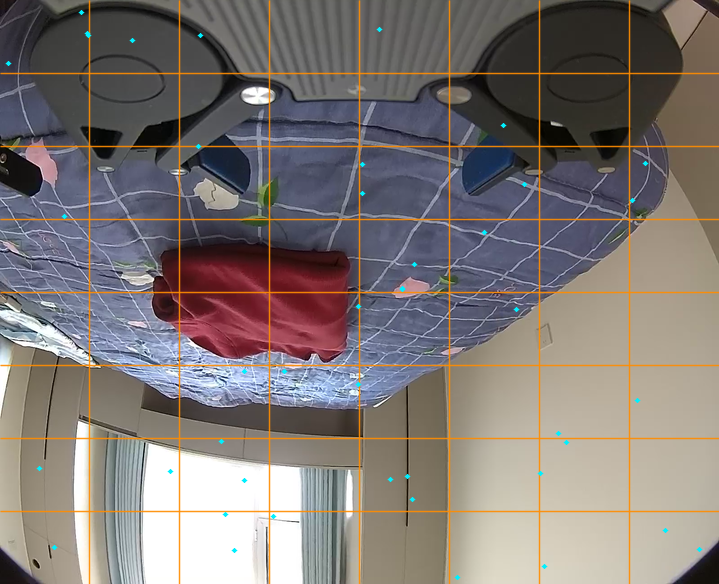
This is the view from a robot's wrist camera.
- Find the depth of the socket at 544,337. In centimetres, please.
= 125
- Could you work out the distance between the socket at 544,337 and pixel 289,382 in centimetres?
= 105
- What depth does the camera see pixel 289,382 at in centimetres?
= 90
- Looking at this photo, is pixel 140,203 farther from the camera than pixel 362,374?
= no
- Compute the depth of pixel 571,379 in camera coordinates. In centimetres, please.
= 105
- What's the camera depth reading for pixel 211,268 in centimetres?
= 31
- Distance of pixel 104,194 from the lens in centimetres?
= 23
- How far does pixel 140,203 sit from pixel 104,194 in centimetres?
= 4
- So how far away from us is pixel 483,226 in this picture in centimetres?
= 28
